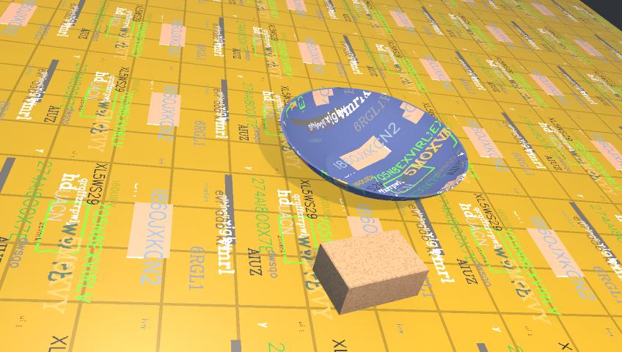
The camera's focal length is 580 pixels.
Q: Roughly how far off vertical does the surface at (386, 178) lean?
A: 90 deg.
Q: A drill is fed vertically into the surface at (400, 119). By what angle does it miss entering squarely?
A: 42 deg.
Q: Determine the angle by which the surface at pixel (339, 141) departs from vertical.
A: 57 deg.
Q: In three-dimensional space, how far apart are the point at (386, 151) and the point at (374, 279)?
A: 20 centimetres.
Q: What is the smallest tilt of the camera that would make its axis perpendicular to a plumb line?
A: 35 deg.
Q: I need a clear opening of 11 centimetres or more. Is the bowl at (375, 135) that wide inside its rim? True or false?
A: True.
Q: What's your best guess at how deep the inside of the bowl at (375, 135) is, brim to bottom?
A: 4 centimetres.
